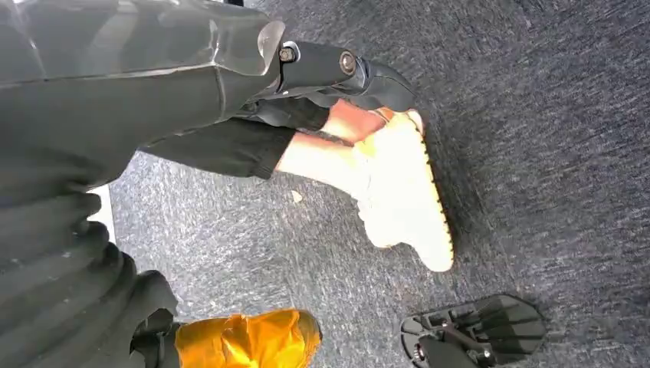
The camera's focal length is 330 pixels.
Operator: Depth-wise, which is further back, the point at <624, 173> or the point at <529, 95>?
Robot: The point at <529, 95>
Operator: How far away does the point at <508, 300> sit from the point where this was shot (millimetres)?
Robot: 512 millimeters
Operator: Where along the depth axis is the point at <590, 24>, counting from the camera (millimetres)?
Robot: 482 millimeters
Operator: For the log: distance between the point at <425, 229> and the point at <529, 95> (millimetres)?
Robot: 275 millimeters
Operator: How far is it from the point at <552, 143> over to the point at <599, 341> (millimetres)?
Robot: 290 millimeters
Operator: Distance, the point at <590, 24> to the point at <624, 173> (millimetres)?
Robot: 226 millimeters
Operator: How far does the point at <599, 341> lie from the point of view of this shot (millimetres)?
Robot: 458 millimeters
